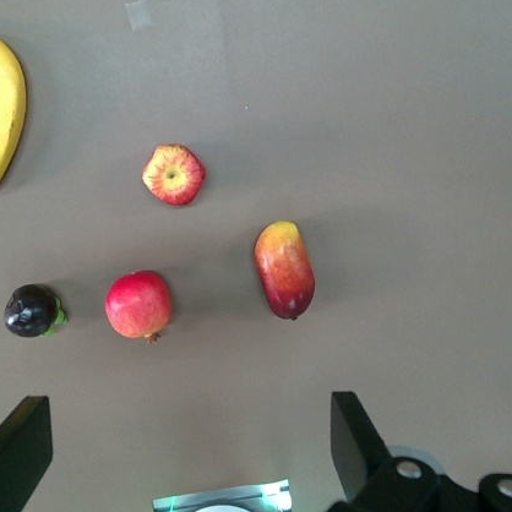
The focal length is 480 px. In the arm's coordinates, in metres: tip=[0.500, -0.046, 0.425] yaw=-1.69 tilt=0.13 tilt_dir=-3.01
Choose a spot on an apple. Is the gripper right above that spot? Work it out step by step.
Apple: pixel (173, 175)
Where the gripper would land: (203, 199)
Offset right in the image ≈ -0.033 m
Offset up in the image ≈ 0.037 m
Image right, in the arm's axes = (cos(yaw), sin(yaw)) = (cos(-1.69), sin(-1.69)) = (-0.119, -0.993)
Image up, in the arm's axes = (-sin(yaw), cos(yaw)) = (0.993, -0.119)
Move = offset right × image right + offset up × image up = -0.033 × (-0.119, -0.993) + 0.037 × (0.993, -0.119) = (0.041, 0.028) m
Goal = tip + move = (0.500, -0.046) + (0.041, 0.028) = (0.541, -0.018) m
Length of the move = √(0.041² + 0.028²) = 0.050 m
Lined up (within 0.02 m)? 0.050 ≥ 0.02, so no
